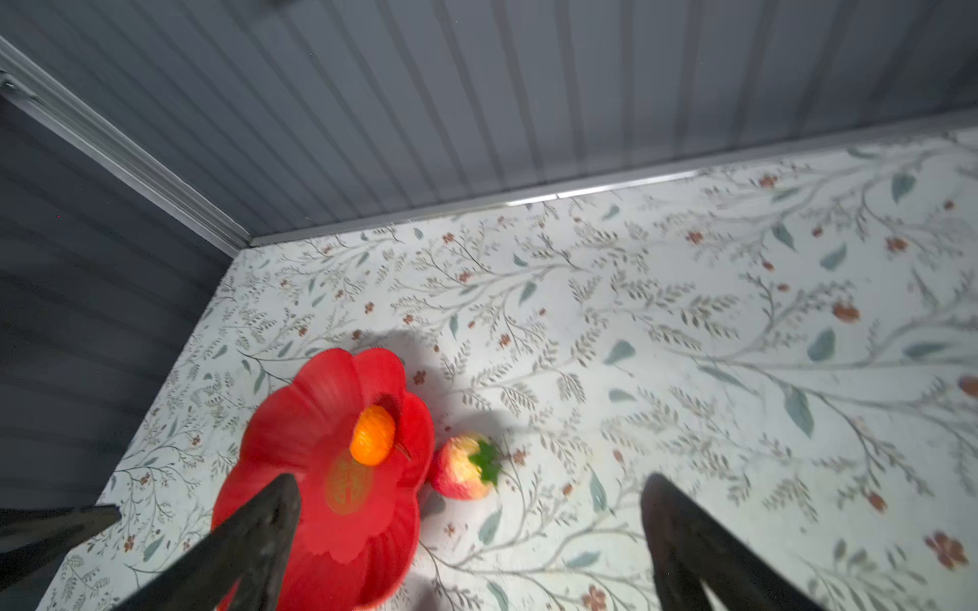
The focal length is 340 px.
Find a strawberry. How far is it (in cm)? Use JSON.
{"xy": [463, 476], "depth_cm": 28.1}
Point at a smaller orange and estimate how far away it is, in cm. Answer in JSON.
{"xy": [372, 444], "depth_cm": 33.3}
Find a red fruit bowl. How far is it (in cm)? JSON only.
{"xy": [354, 544], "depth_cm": 33.4}
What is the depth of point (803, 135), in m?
0.384
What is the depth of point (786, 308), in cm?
29.4
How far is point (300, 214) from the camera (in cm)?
66.5
